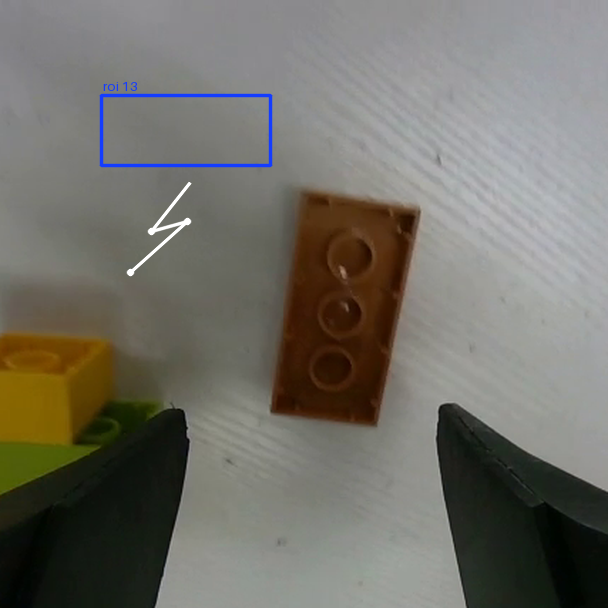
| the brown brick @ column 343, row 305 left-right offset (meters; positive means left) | -0.009 |
